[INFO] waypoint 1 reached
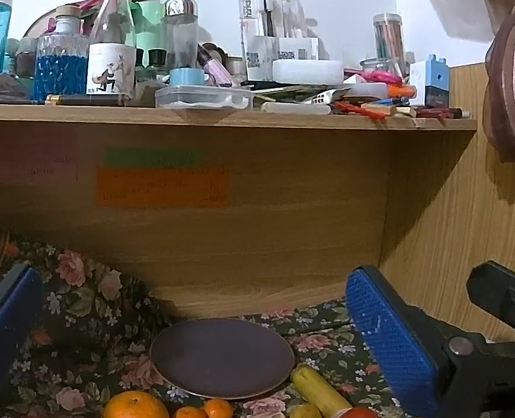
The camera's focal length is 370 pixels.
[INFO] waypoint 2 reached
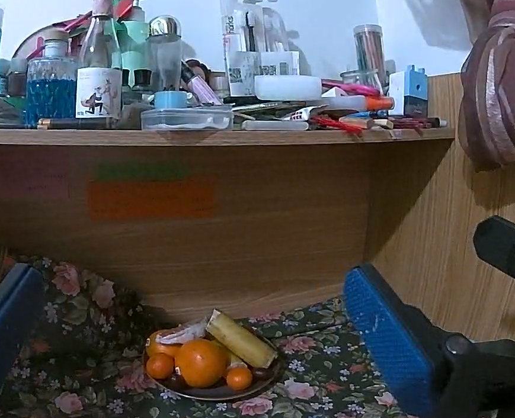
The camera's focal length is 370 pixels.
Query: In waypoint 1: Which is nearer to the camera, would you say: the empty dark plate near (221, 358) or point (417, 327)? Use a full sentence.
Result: For the empty dark plate near (221, 358) versus point (417, 327), closer to the camera is point (417, 327).
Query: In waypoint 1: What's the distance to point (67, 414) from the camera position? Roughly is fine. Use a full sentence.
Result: The distance between the lens and point (67, 414) is 33 centimetres.
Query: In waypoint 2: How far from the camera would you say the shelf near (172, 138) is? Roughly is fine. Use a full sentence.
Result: The distance from the camera to the shelf near (172, 138) is 34 centimetres.
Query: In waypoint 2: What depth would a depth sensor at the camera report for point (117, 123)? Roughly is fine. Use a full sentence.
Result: The distance from the camera to point (117, 123) is 35 centimetres.
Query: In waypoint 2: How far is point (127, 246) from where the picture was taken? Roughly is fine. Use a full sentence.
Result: The camera depth at point (127, 246) is 56 centimetres.
